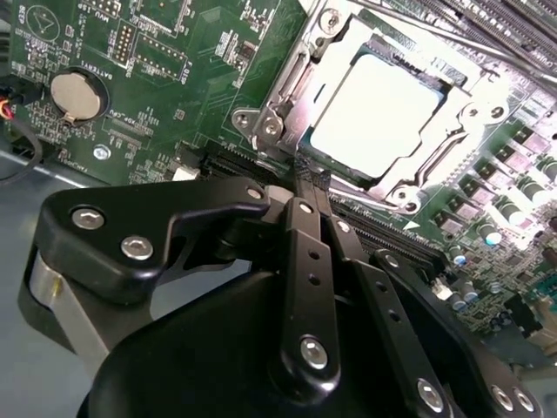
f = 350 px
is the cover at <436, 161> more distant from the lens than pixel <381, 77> yes
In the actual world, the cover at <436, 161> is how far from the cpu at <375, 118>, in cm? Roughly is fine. 4 cm
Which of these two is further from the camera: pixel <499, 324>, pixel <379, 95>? pixel <499, 324>
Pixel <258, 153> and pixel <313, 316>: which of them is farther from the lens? pixel <258, 153>
